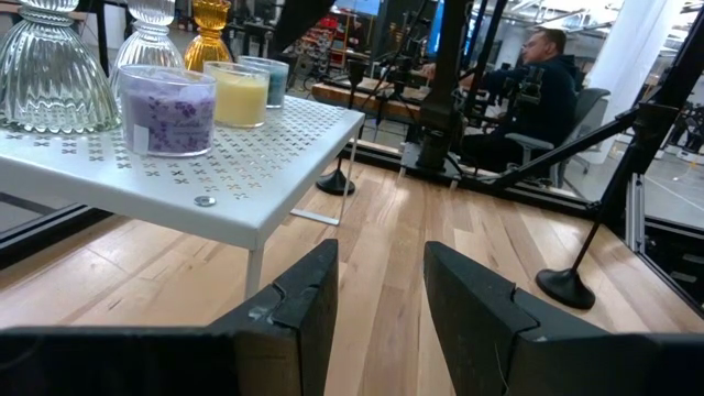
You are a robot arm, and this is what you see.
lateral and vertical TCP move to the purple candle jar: 4.7 inches left / 1.7 inches up.
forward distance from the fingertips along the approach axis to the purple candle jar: 4.6 inches.
